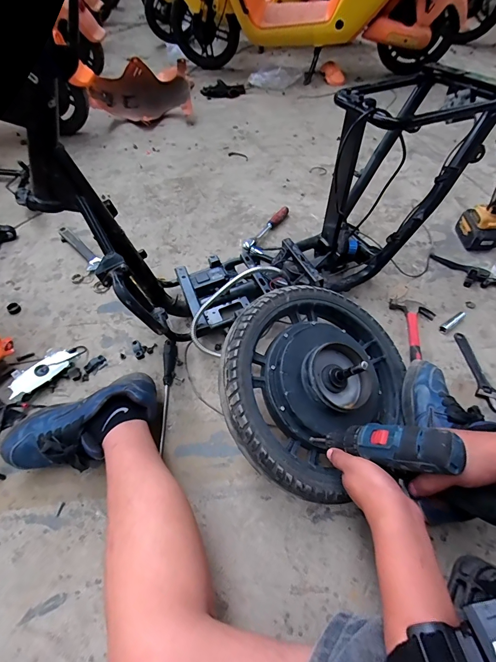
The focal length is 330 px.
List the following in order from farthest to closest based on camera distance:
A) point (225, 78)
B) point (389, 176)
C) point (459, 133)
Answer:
point (225, 78)
point (459, 133)
point (389, 176)

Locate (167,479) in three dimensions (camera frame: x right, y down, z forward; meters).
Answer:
(-0.118, 0.217, 0.488)

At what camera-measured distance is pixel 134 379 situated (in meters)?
0.660

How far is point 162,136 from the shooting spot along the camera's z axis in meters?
1.432

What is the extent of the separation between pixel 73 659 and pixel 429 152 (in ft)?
5.759

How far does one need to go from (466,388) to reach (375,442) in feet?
1.442

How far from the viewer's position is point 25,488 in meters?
0.612

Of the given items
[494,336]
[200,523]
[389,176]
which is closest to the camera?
[200,523]

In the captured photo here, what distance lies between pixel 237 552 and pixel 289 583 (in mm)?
91

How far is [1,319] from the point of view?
33.78 inches

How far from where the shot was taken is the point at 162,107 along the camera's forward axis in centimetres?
156.8

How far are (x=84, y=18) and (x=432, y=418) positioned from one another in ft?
7.237

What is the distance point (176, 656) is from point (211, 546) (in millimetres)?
260

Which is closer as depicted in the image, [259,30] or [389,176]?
[389,176]

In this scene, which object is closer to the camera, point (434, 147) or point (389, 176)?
point (389, 176)

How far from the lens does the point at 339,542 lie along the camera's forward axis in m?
0.549

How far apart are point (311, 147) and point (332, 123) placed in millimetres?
185

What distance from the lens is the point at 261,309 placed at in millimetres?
585

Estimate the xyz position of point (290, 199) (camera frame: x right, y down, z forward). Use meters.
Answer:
(0.143, -0.448, 1.139)

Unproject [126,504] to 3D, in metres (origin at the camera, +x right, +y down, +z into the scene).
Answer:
(-0.162, 0.232, 0.447)

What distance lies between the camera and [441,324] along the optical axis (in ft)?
2.647

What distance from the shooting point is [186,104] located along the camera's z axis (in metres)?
1.462

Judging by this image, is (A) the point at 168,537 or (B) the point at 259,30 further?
(B) the point at 259,30
